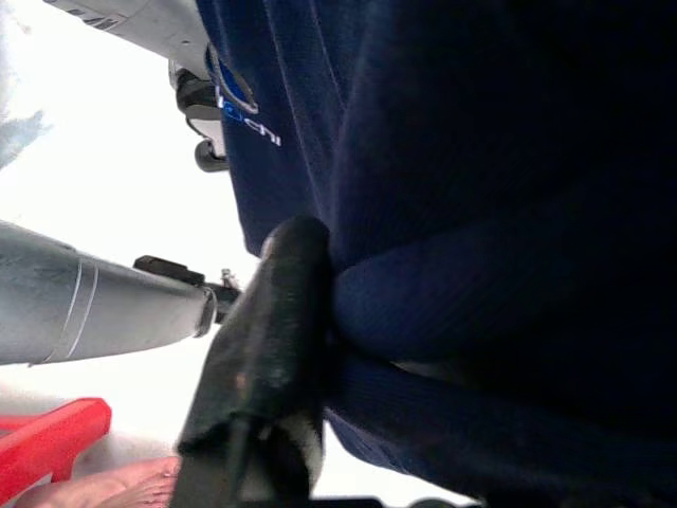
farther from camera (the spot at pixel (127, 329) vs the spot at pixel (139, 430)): the spot at pixel (139, 430)
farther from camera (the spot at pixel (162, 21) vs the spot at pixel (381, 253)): the spot at pixel (162, 21)
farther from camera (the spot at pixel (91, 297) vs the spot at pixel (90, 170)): the spot at pixel (90, 170)
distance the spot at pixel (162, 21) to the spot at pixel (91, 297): 22 cm
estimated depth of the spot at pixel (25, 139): 84 cm
